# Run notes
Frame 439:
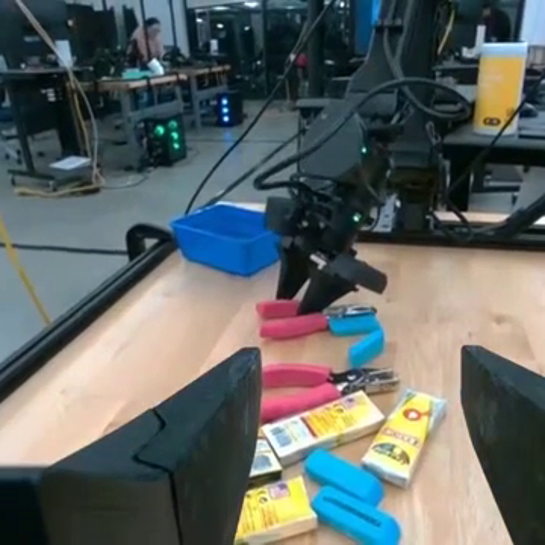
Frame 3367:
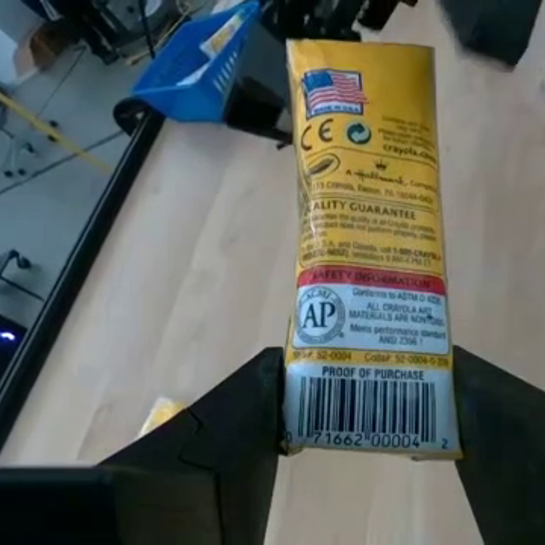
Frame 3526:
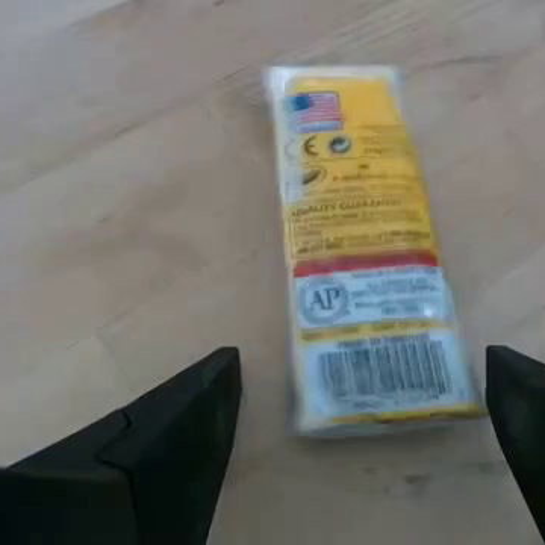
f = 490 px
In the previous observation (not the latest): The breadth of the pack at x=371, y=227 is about 26mm.
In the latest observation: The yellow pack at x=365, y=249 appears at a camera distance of 101mm.
